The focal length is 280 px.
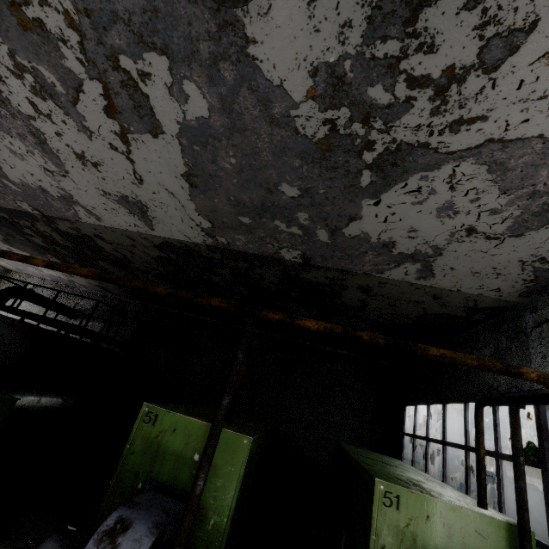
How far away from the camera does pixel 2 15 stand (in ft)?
11.1

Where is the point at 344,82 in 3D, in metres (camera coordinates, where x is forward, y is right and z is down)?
(3.05, 0.78, -2.14)

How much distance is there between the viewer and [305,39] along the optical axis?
110 inches

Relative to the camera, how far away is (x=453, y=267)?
18.2ft

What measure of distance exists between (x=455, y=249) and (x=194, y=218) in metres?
5.46

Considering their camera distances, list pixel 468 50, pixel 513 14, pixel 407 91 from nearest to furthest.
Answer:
pixel 513 14 < pixel 468 50 < pixel 407 91

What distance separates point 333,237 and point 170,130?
352 cm

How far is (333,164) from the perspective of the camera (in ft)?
13.4

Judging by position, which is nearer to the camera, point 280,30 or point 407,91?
point 280,30

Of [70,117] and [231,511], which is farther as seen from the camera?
[70,117]

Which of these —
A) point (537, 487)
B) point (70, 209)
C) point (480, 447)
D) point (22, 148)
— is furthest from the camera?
point (537, 487)

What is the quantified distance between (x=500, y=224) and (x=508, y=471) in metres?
17.6

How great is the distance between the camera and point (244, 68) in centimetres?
320

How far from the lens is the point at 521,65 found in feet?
8.33

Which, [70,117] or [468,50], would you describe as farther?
[70,117]

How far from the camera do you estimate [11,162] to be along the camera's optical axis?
641cm

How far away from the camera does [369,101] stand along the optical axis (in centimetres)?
317

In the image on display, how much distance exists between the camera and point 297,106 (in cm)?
343

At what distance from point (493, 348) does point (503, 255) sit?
319cm

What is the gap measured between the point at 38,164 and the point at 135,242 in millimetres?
3067

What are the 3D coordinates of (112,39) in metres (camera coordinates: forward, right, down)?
(3.30, -1.95, -2.83)

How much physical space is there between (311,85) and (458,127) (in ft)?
5.74

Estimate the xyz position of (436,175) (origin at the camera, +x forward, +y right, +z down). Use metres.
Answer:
(3.79, 2.23, -1.36)
